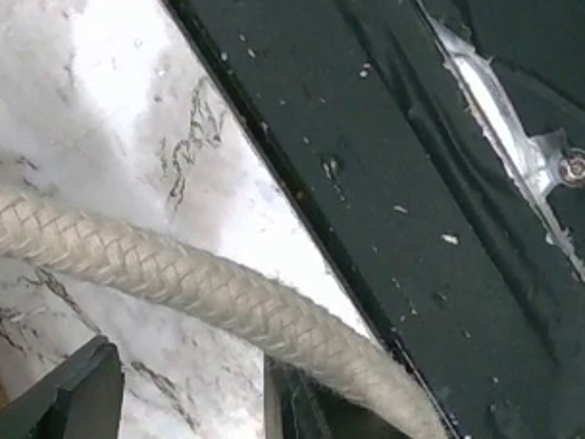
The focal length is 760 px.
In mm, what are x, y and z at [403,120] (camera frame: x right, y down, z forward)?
(35, -31, 245)

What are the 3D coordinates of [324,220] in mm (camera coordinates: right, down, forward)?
(10, 1, 247)

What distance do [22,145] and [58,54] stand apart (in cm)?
3.1

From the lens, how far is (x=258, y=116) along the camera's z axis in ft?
0.796

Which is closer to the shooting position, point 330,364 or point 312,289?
point 330,364

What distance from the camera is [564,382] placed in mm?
255

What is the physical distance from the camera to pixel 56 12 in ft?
0.767

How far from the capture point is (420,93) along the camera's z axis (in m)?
0.244

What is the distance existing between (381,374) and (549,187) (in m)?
0.159

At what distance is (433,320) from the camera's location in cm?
25.1

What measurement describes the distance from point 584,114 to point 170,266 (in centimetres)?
19.0

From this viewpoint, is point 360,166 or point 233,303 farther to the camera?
point 360,166

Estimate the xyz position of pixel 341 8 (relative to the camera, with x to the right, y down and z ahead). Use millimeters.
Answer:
(15, -65, 241)

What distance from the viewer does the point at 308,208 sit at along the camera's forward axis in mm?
246

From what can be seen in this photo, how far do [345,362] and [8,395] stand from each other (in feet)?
0.572

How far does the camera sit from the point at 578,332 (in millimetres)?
253

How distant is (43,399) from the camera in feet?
0.339

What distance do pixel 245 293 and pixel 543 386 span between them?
18.7cm

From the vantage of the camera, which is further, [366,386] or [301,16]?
[301,16]

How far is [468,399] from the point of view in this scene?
10.00 inches

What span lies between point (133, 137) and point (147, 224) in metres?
0.028
